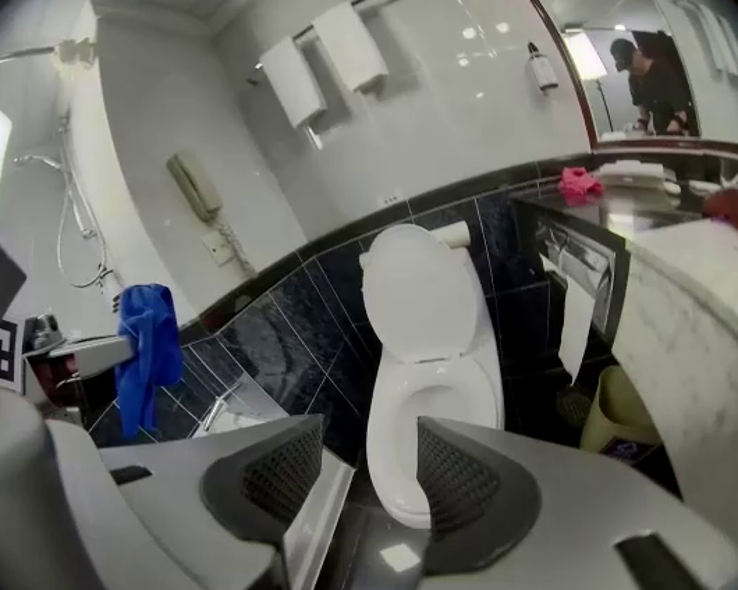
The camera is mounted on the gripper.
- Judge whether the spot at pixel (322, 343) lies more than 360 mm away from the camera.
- yes
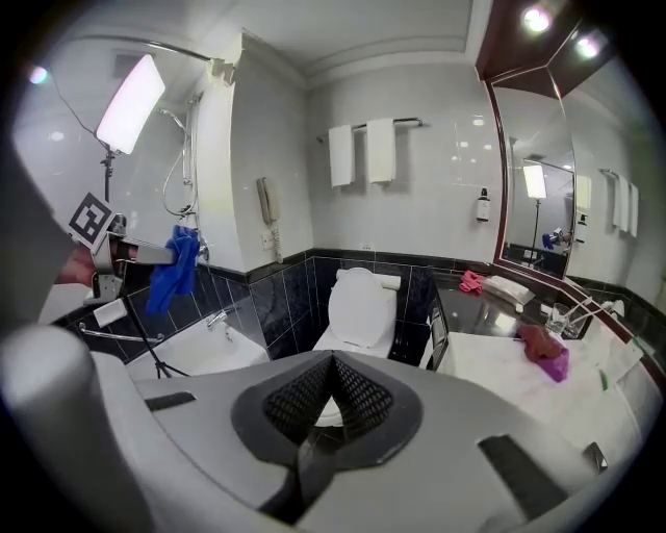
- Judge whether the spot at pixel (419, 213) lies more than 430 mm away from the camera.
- yes
